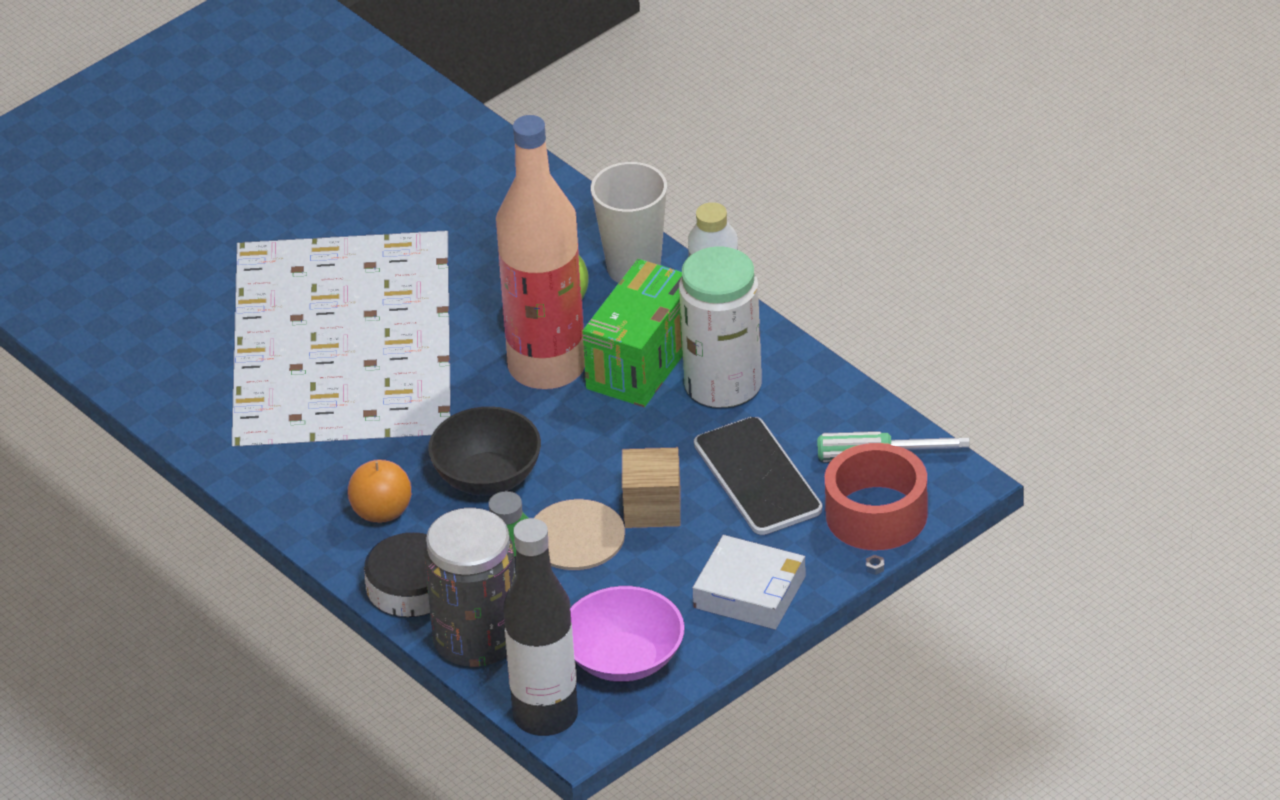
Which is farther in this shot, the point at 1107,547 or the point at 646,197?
the point at 1107,547

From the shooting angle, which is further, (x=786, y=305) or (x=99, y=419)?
(x=786, y=305)

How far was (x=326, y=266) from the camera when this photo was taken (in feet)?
18.42

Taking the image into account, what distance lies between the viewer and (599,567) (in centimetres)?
528.3

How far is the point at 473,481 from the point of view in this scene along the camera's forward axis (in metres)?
5.32

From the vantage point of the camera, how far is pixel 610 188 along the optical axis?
5.55m

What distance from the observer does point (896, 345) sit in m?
6.42

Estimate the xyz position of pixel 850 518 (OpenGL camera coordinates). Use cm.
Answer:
(19.6, -11.0, -526.5)

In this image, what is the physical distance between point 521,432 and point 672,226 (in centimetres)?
123.5

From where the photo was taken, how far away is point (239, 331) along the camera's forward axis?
554.8 centimetres

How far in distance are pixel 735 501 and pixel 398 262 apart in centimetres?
49.3

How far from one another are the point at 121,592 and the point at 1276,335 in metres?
1.34

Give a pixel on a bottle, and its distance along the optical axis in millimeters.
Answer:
(539,268), 5362 millimeters

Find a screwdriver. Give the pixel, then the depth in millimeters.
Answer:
(850, 440), 5358 millimeters

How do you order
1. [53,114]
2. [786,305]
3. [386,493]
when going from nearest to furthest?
[386,493] → [53,114] → [786,305]

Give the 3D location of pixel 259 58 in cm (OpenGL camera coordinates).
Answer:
(-39.5, 35.4, -586.0)

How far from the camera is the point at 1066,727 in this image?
5.97 metres

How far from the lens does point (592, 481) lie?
5.37m

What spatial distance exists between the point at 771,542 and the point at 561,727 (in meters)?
0.31
